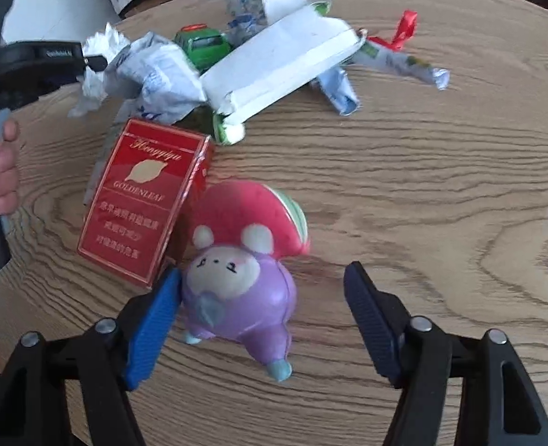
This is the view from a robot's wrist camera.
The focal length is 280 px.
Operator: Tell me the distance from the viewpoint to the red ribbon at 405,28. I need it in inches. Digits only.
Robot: 6.1
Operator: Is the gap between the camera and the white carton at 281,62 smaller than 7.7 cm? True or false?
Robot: false
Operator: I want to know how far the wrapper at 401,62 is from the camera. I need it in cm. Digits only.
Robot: 12.9
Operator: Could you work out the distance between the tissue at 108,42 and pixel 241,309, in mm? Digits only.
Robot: 271
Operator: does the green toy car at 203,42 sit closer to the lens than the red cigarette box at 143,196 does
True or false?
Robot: false
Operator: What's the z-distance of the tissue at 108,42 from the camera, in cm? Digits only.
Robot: 19.8
